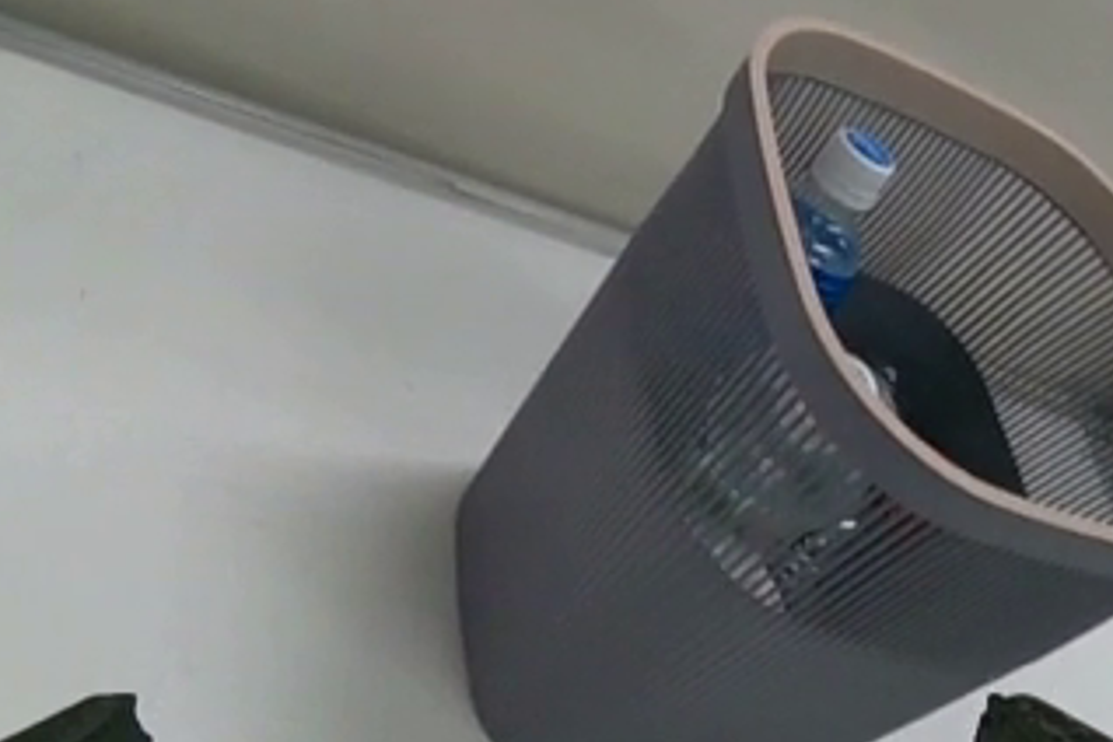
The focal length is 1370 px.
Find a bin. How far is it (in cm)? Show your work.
Location: (677, 642)
Edges: (674, 183), (932, 707)
Apparent span = sqrt((932 - 674)**2 + (707 - 183)**2) = 584 px
Actual span ~ 24.8 cm
Distance from the camera = focal length * actual span / apparent span = 1370 * 24.8 / 584 = 58.2 cm
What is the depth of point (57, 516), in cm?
60.3
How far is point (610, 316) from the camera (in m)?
0.59
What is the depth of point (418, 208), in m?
0.84
